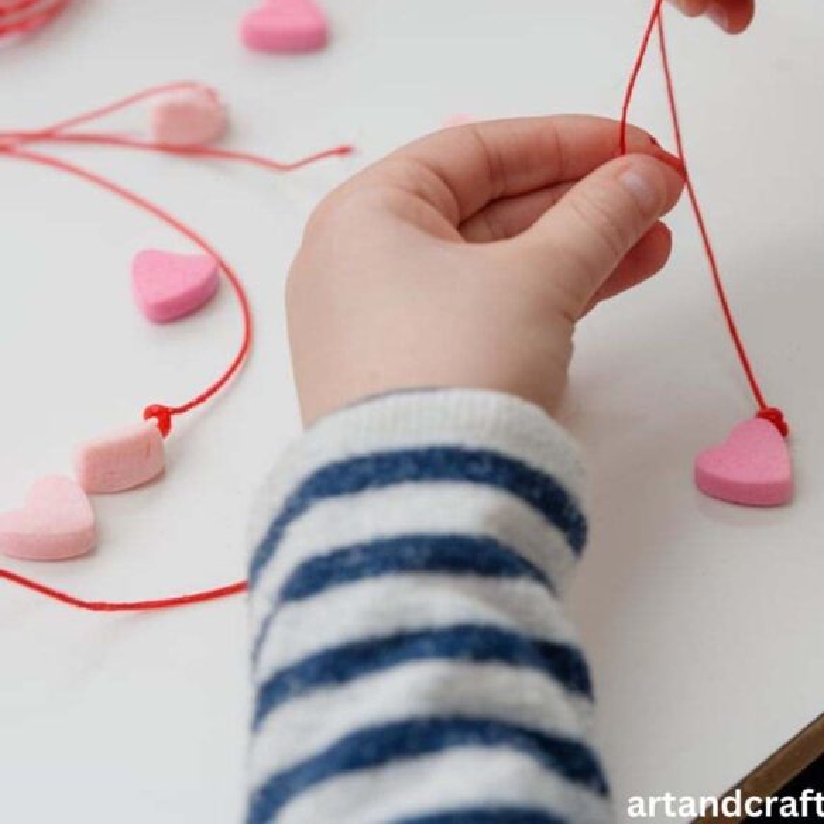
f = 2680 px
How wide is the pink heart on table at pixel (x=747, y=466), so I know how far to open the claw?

0.6 in

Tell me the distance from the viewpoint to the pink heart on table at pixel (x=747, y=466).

17.7 in

